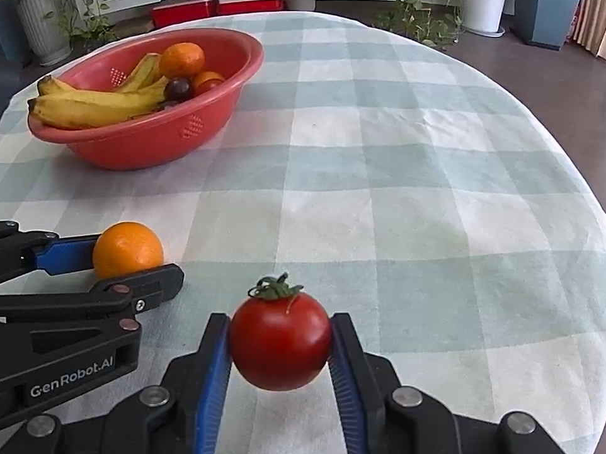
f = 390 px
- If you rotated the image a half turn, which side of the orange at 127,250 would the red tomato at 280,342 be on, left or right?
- left
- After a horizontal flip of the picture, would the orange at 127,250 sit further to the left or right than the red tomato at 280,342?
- right
